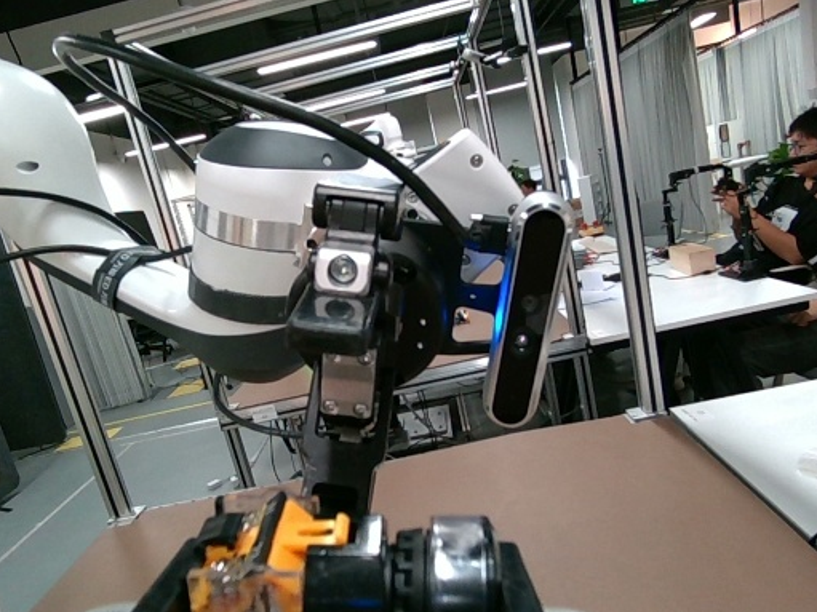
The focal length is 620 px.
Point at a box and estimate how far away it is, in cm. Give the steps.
Location: (689, 258)
Endpoints: (670, 258), (715, 258)
Span in the image = 715 - 670 = 45 px
Physical span ≈ 17.5 cm
Distance from the camera = focal length * physical span / span in the image = 620 * 17.5 / 45 = 241.1 cm
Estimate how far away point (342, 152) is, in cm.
31.2
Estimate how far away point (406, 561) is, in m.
0.136
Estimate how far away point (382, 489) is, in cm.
119.3
